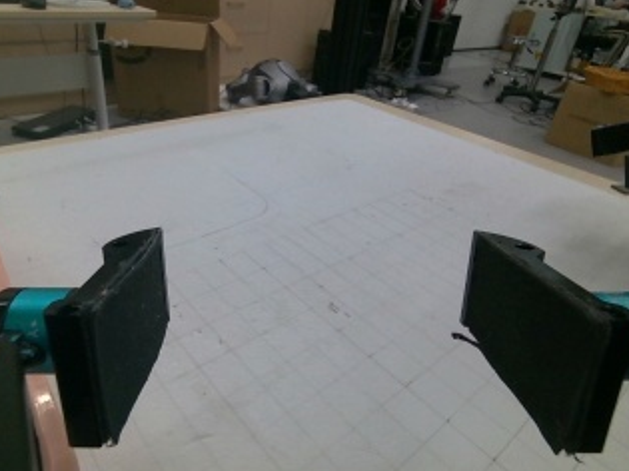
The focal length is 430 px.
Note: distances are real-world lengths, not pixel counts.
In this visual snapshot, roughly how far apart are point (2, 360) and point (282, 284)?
22.7 cm

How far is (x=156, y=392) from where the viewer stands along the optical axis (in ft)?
0.657

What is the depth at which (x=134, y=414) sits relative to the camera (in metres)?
0.189

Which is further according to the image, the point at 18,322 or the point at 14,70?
the point at 14,70

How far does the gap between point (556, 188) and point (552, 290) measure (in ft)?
1.509

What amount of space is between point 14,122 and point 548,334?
8.577ft

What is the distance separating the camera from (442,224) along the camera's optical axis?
1.246 feet

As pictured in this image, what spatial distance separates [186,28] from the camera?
2.069 metres

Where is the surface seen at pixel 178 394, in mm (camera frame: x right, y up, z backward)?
(-65, -76, -202)

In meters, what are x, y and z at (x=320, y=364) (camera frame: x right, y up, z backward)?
(0.003, -0.068, -0.231)

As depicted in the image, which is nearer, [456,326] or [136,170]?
[456,326]

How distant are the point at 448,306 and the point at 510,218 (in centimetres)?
16.1

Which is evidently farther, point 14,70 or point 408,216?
point 14,70

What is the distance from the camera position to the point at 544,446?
20.9 cm

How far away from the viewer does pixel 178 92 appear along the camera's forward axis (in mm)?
2309

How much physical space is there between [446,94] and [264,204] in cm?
361.6

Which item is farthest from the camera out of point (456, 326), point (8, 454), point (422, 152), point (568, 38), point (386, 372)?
point (568, 38)

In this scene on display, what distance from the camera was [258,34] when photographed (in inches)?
115.19

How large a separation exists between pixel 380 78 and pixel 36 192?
11.785ft

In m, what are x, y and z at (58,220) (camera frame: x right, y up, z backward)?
(-0.193, 0.011, -0.309)

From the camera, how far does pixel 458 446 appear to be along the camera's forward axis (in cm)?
20.2

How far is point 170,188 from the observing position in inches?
14.67

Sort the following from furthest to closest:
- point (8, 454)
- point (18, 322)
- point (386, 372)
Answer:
point (386, 372)
point (18, 322)
point (8, 454)
